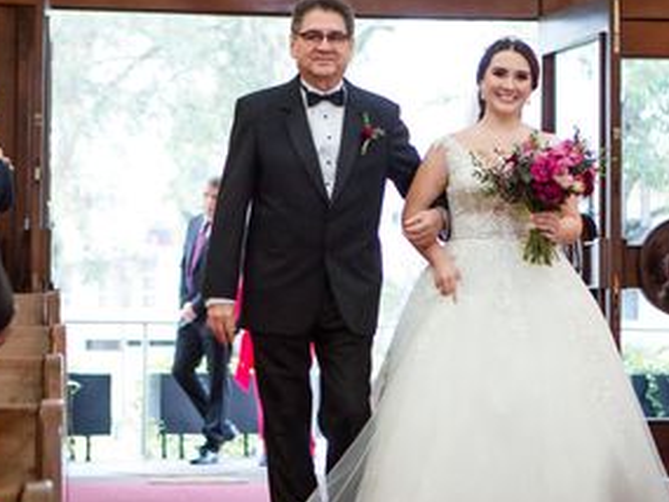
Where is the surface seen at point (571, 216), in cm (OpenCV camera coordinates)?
(75, -11, 579)

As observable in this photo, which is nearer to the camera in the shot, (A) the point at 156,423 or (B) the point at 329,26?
(B) the point at 329,26

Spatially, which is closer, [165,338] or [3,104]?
[3,104]

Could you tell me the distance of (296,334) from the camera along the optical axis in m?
5.60

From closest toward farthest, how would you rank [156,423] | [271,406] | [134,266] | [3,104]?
[271,406] → [3,104] → [156,423] → [134,266]

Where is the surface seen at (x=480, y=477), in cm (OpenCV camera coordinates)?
(42, 66, 530)

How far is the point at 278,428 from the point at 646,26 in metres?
5.08

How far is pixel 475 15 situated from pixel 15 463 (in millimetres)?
7155

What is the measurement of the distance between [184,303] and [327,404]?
6.19 meters

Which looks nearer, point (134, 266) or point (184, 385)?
point (184, 385)

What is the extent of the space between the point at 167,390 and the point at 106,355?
48.9 inches

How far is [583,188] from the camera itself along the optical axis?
225 inches

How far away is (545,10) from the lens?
10.0m

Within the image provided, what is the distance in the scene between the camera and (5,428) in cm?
320

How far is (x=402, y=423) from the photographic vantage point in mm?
5467

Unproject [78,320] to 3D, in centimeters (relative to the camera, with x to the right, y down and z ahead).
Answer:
(-179, 49, 1309)

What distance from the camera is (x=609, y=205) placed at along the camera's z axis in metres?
9.56

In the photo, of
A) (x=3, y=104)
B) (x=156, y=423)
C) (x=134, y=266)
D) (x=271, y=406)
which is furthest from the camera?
(x=134, y=266)

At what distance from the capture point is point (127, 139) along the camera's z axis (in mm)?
16889

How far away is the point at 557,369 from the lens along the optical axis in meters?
5.55

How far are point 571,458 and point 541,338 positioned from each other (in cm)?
42

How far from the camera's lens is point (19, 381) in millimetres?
4413

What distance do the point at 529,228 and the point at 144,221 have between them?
36.5 feet
